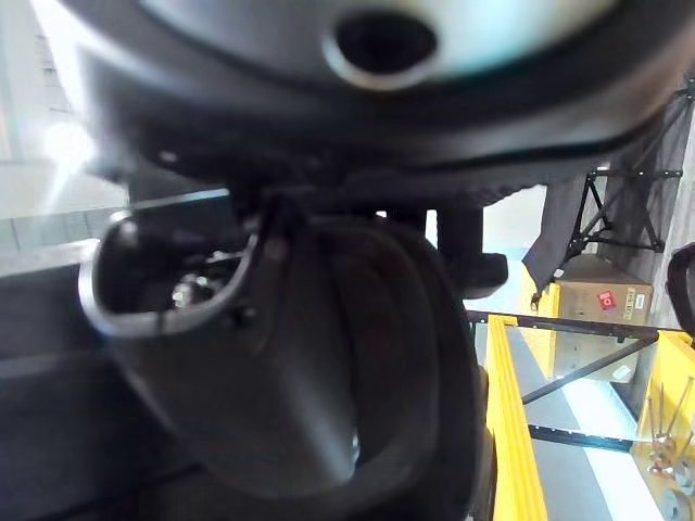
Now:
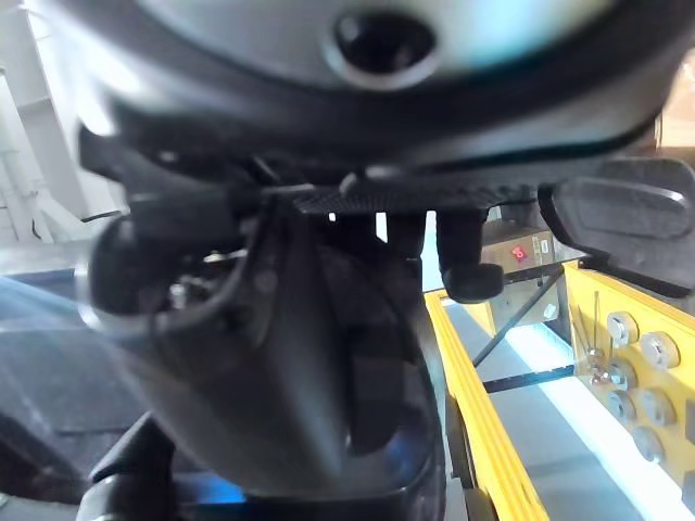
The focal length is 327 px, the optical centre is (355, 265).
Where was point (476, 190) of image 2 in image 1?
on the gripper
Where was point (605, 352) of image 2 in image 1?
[678, 445]
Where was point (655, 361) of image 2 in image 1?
out of view
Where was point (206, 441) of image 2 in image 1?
on the gripper
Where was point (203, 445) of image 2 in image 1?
on the gripper
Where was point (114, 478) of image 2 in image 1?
out of view
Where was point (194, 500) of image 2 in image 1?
out of view
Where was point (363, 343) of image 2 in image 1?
moved
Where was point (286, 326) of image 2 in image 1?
on the gripper
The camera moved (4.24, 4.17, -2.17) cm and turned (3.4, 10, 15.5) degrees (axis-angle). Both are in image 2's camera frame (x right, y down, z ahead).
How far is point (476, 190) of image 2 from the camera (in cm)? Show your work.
Match in image 1: it moves with the camera, so can't triangulate
Estimated depth ≈ 6.7 cm
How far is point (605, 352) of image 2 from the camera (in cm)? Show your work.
Match in image 1: (678, 445)
Lens distortion: too large to triangulate
Estimated depth ≈ 99.0 cm
